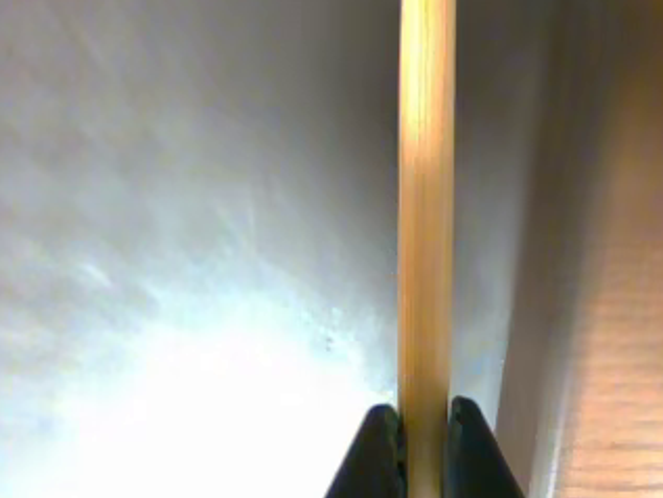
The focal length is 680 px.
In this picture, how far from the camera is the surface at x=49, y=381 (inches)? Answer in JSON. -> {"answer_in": 6.8}
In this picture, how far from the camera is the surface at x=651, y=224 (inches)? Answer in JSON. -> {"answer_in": 6.3}
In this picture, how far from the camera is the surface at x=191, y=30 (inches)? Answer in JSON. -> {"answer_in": 6.3}
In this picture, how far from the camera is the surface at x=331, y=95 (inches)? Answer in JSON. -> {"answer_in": 6.3}
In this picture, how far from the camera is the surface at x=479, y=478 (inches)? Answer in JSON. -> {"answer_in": 2.8}
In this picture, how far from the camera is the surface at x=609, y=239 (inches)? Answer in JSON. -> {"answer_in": 6.4}
